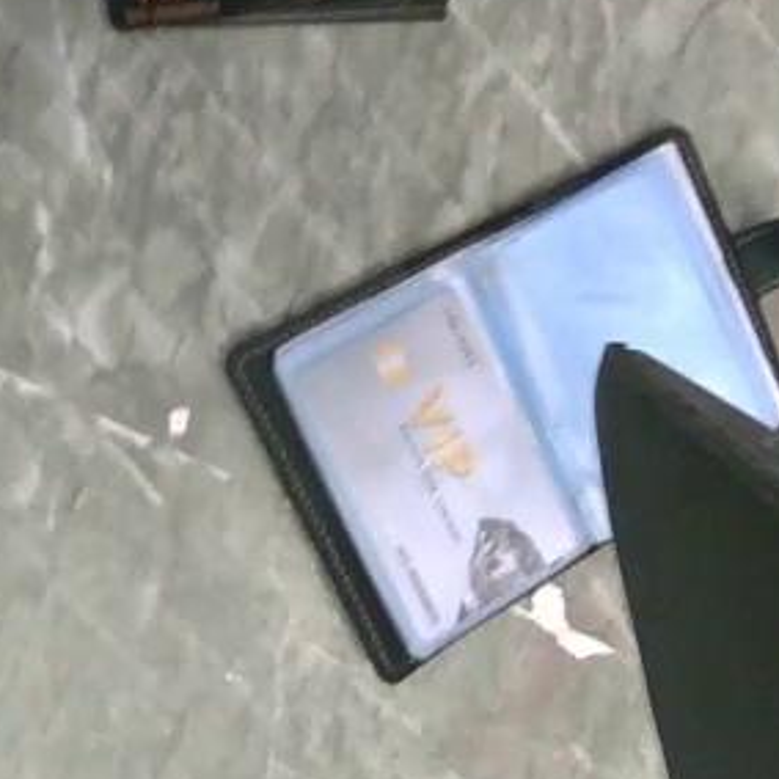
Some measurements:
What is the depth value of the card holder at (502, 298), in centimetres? That's 34.2 centimetres.
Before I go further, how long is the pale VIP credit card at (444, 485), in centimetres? Maybe 8.9 centimetres.
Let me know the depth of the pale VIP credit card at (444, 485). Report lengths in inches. Somewhere near 13.4 inches.
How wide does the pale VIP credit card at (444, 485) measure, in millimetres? Maybe 58 millimetres.
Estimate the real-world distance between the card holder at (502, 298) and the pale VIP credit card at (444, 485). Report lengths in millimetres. It comes to 56 millimetres.
